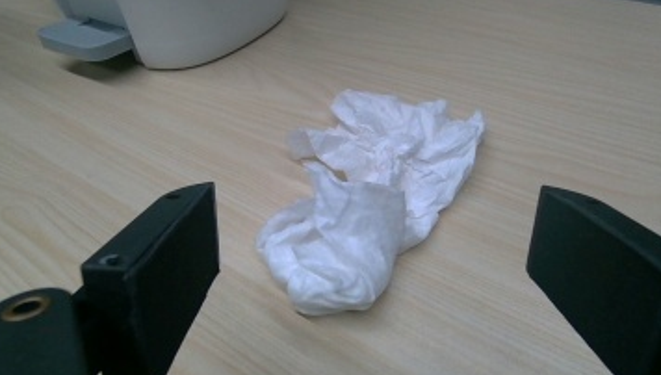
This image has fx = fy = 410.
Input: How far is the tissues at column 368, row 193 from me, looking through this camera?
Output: In this image, the depth of the tissues at column 368, row 193 is roughly 167 mm.
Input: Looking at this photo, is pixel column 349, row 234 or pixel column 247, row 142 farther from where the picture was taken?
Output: Of the pair pixel column 349, row 234 and pixel column 247, row 142, the one farther out is pixel column 247, row 142.
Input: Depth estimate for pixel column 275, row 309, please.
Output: The camera's distance to pixel column 275, row 309 comes out to 169 mm.
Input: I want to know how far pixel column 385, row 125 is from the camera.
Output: In camera coordinates, pixel column 385, row 125 has a depth of 248 mm.
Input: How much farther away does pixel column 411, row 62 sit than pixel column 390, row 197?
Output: Pixel column 411, row 62 sits deeper in the scene than pixel column 390, row 197, by 158 mm.
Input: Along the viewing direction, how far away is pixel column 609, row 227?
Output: Seen from the camera, pixel column 609, row 227 lies at a depth of 76 mm.
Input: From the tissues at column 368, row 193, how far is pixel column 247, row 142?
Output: As the crow flies, the tissues at column 368, row 193 to pixel column 247, row 142 is 110 mm.
